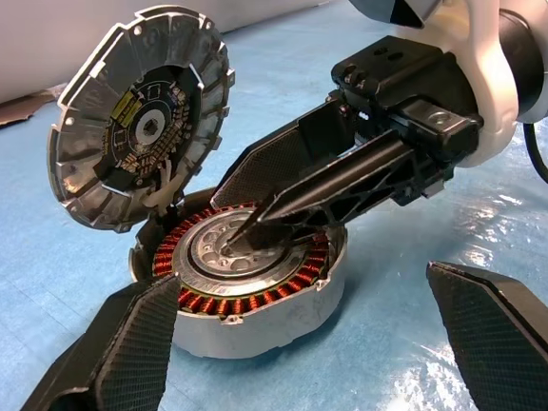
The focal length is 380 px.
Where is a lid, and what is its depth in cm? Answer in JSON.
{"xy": [136, 131], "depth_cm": 14.5}
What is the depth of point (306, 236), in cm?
15.3
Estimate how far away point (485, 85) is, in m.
0.13
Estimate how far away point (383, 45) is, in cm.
15.0
